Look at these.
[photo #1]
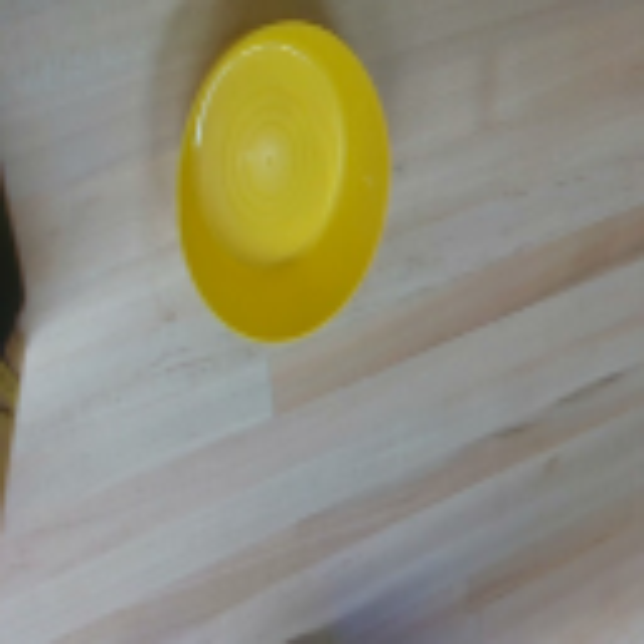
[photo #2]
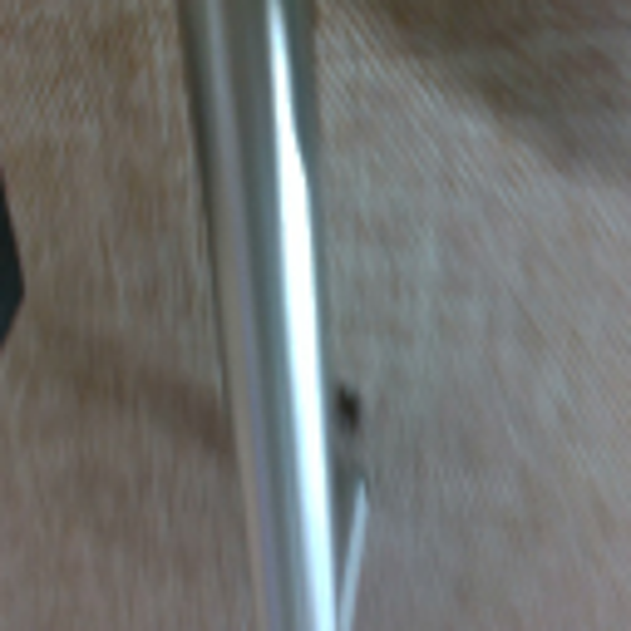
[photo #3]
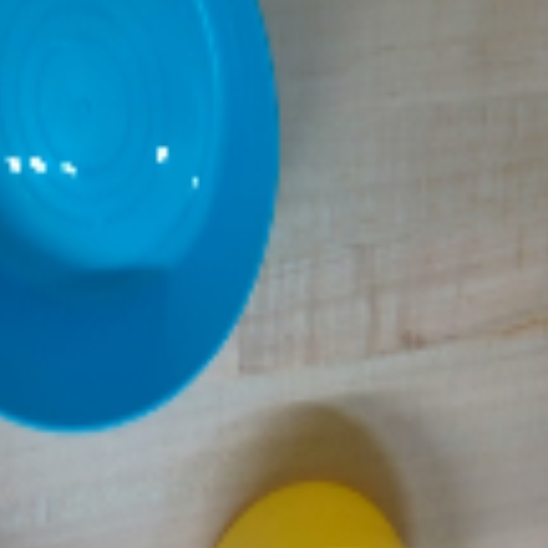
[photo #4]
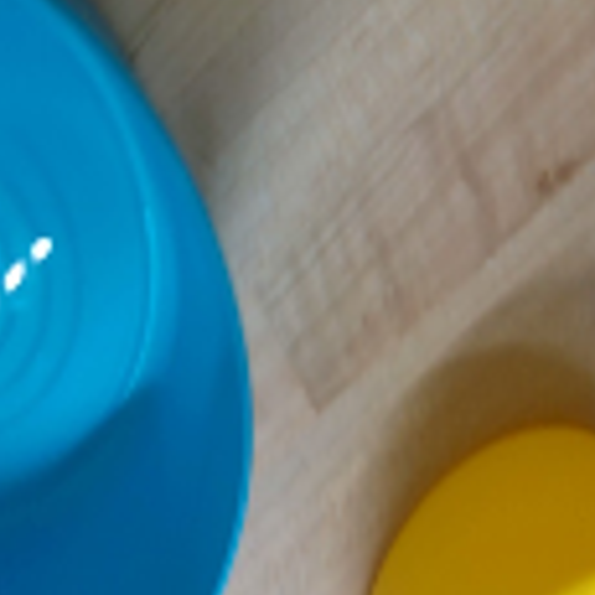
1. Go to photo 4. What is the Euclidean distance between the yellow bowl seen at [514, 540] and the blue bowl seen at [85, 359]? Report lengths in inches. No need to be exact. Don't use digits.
four inches
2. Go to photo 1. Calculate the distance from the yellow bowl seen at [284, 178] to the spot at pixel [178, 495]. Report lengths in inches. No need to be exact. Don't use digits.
seven inches
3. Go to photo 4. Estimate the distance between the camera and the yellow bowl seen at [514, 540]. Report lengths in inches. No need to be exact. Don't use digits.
six inches
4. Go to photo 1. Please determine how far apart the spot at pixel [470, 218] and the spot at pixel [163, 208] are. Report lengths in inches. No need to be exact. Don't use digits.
eight inches
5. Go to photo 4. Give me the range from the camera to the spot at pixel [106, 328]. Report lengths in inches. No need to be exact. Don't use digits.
six inches
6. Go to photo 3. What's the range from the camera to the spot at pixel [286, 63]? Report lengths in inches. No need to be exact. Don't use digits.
eight inches
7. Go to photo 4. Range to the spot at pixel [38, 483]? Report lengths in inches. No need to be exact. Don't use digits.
six inches
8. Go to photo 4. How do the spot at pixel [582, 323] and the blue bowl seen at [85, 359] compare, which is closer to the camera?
the blue bowl seen at [85, 359]
